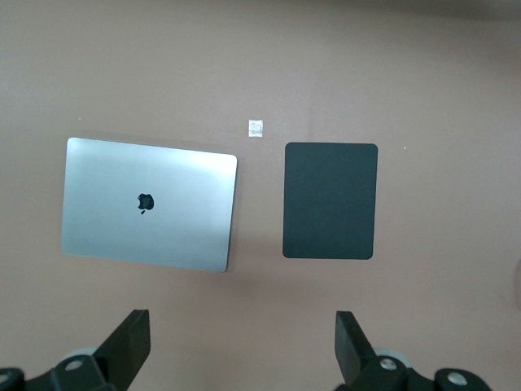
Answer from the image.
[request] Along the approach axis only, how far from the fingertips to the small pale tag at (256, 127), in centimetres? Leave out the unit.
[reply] 40.6
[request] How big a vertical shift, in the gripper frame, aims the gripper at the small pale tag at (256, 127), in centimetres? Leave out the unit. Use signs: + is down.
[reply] -15.3
